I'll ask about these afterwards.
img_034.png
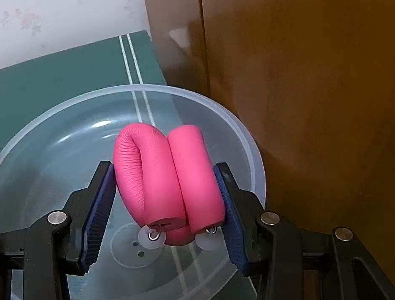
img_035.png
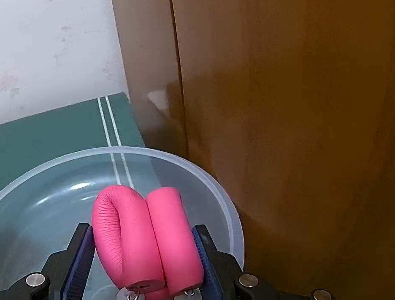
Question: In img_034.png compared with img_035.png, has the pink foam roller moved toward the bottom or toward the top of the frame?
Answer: toward the top

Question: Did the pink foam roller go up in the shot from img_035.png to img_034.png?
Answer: yes

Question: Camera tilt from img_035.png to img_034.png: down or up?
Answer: down

